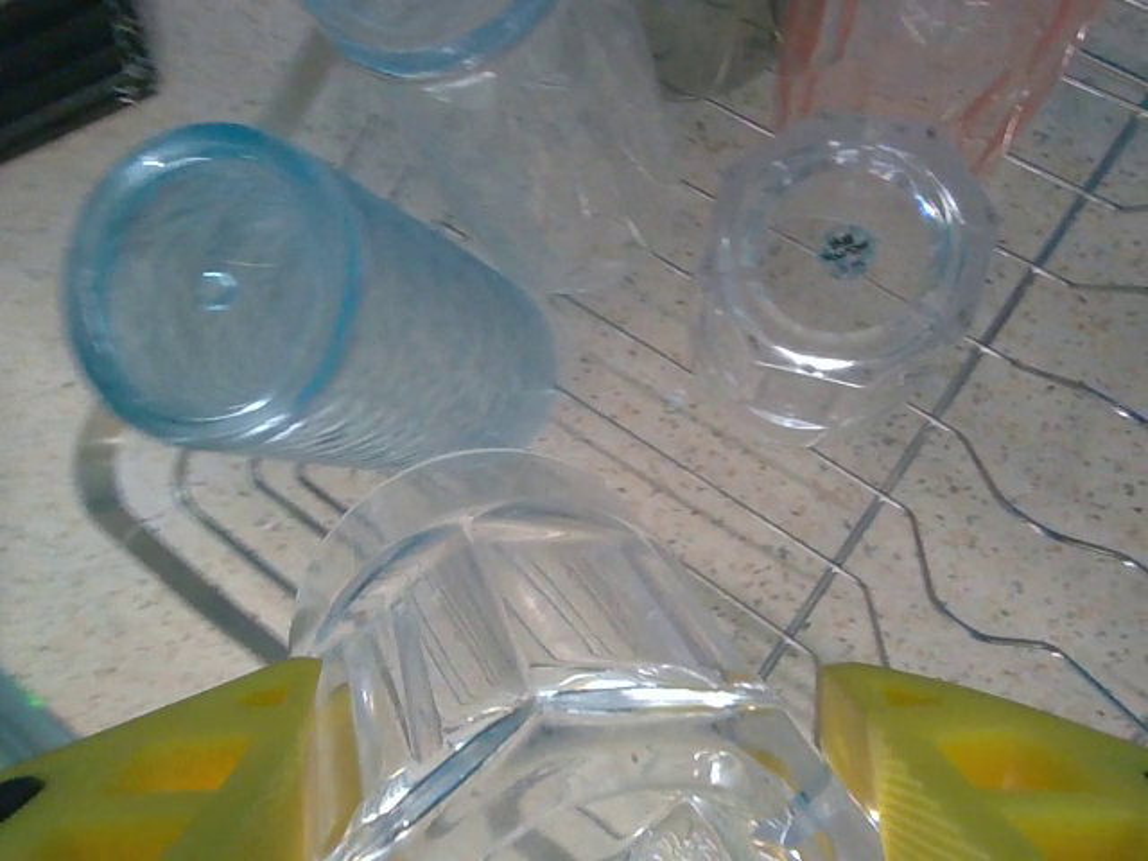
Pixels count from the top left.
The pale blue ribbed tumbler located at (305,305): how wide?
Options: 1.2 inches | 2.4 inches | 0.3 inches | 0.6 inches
2.4 inches

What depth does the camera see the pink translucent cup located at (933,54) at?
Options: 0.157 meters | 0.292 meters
0.157 meters

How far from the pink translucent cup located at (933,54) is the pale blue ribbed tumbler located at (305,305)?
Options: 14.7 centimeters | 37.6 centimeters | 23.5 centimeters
14.7 centimeters

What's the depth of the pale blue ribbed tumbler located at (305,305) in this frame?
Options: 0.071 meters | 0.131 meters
0.131 meters

